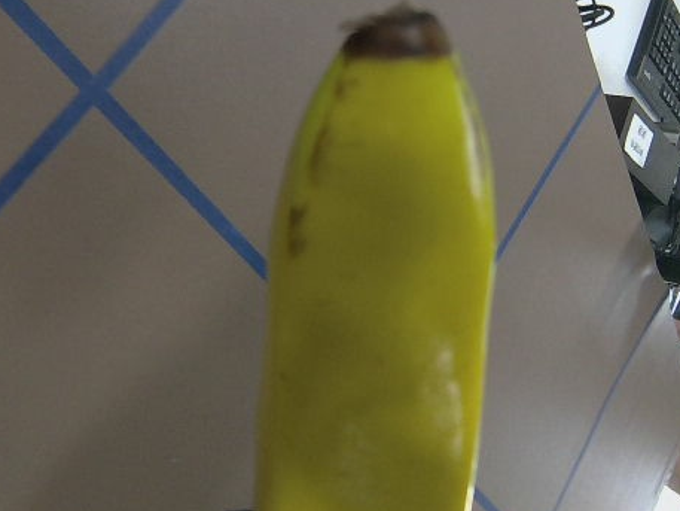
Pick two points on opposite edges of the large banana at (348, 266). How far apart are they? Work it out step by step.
True size: about 4.2 cm
Endpoints: (269, 262), (492, 276)
Apparent size = sqrt((492 - 269)^2 + (276 - 262)^2) = 223 px
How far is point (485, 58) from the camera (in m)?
0.564
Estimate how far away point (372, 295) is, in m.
0.119
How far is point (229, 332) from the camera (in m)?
0.435
